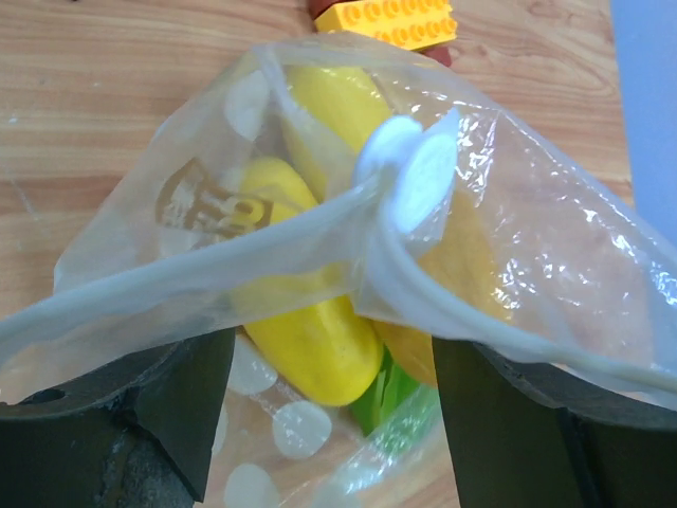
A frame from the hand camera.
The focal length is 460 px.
### What's the distance from my viewpoint to point x=1, y=68? Round it.
17 cm.

### depth from camera for point x=25, y=34
Round it.
18 cm.

### Which of point x=545, y=367 and point x=392, y=446 is at the front, depth-wise?
Point x=545, y=367.

### Taking 10 cm as the threshold, is point x=150, y=78 beyond it from the camera?
Yes.

### Report the point-to-point distance between point x=205, y=23 and point x=150, y=78. Round it.
4 cm.

### Estimate depth: point x=205, y=23. Round it.
22 cm.

### i need the depth for point x=480, y=67
Round it.
36 cm.

